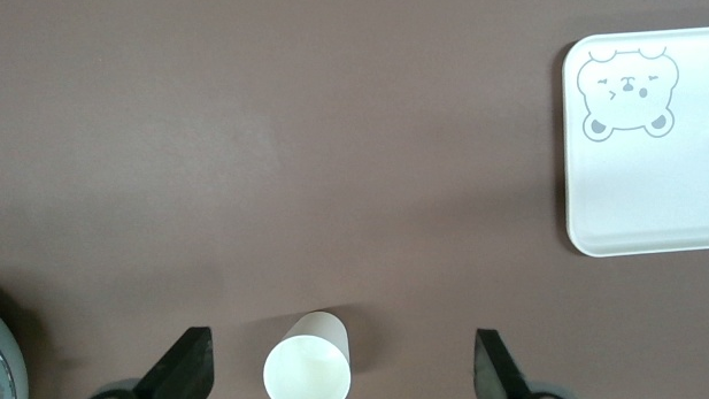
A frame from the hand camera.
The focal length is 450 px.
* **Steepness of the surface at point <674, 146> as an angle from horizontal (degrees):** 0
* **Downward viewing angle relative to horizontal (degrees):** 82
